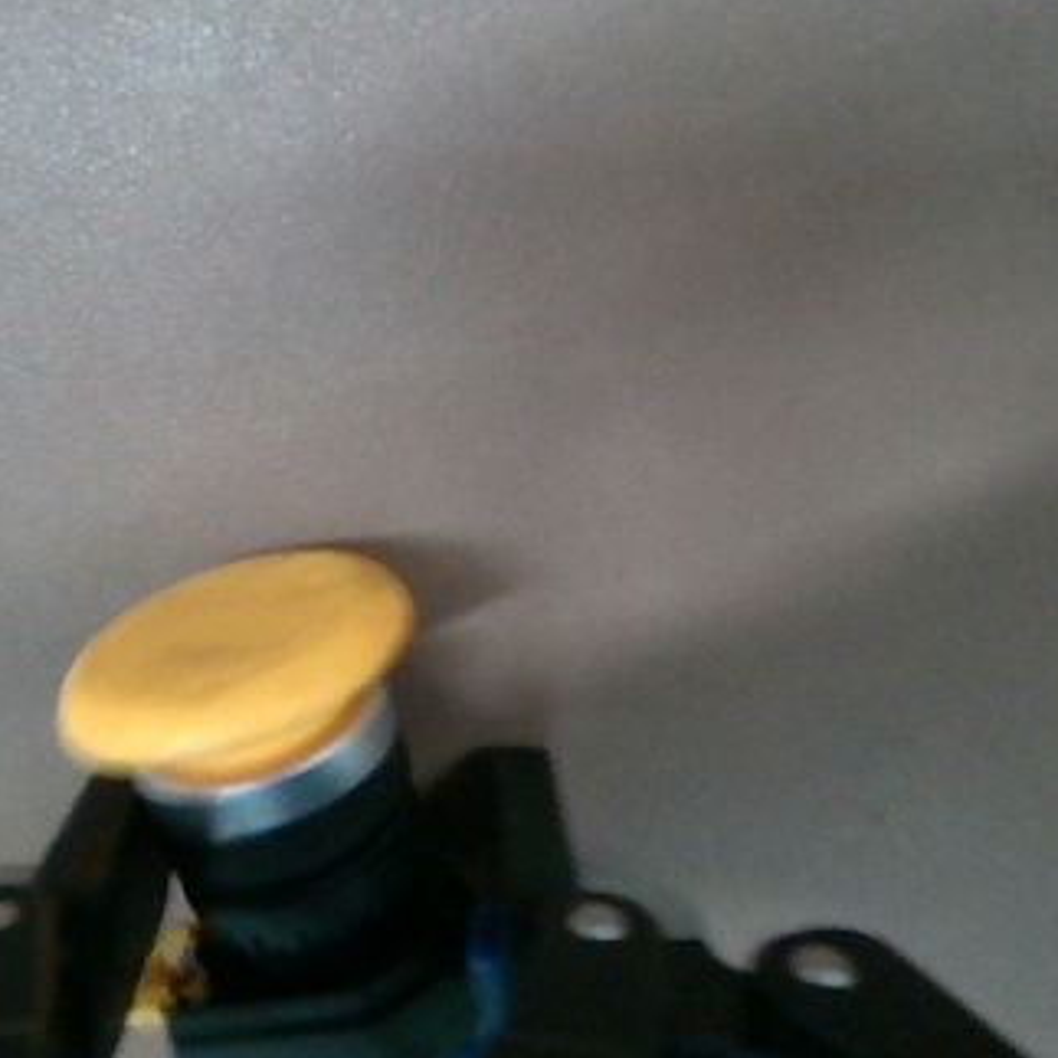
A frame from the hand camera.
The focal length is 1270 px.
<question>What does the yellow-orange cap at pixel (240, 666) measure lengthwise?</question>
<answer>1.6 in.</answer>
